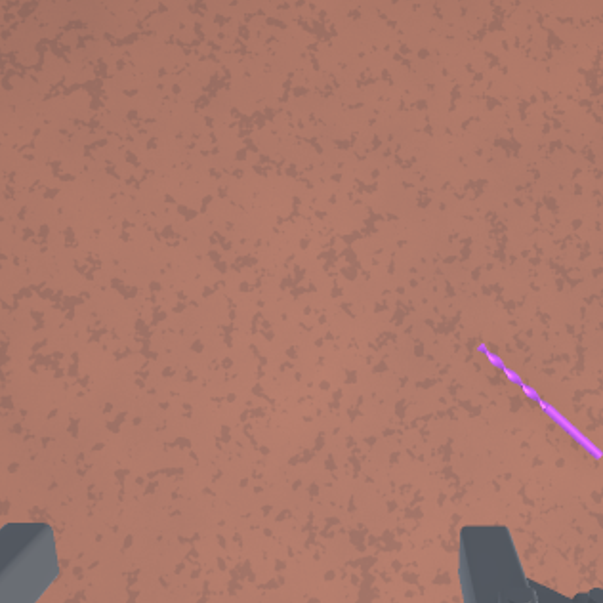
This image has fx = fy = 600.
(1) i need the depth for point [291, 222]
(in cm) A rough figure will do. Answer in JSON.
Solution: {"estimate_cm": 22}
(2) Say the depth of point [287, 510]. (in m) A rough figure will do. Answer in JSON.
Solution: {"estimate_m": 0.20}
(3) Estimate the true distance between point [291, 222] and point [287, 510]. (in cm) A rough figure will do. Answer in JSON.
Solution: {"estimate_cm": 10}
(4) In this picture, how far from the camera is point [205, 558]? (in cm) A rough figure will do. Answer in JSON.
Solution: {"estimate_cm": 19}
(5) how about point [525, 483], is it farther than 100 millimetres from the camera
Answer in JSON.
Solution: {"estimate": true}
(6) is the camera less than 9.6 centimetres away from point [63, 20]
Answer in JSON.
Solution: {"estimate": false}
